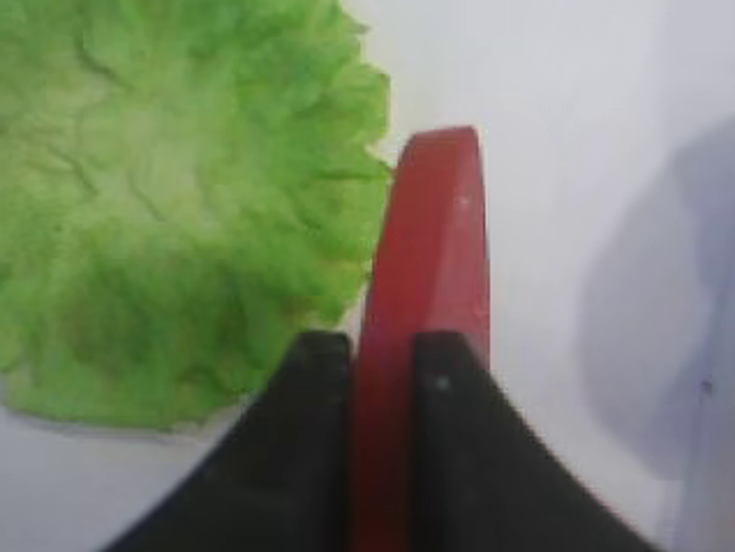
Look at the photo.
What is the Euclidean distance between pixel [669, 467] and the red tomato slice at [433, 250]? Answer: 6.8 in
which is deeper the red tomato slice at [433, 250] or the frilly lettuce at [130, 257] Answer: the frilly lettuce
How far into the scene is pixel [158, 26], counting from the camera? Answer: 10.1 in
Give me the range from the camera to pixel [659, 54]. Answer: 11.2 in
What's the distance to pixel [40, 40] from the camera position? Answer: 10.0 in
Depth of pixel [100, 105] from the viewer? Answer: 10.0 in
